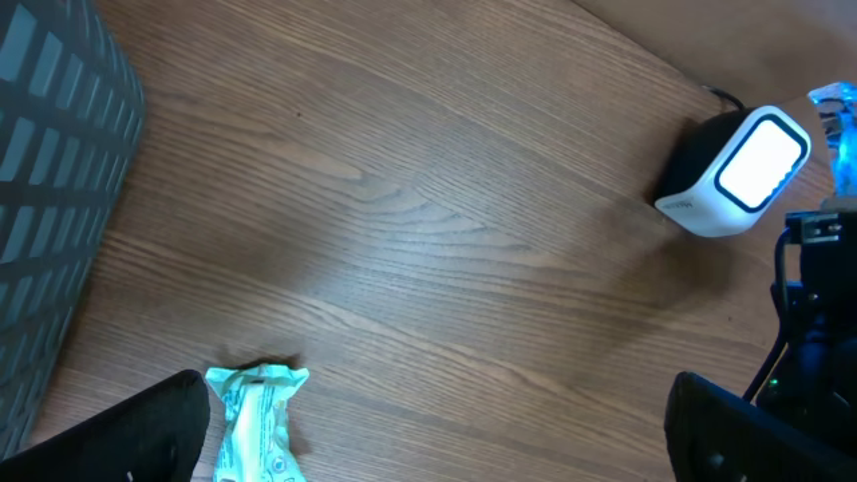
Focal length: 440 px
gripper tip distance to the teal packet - 292 millimetres
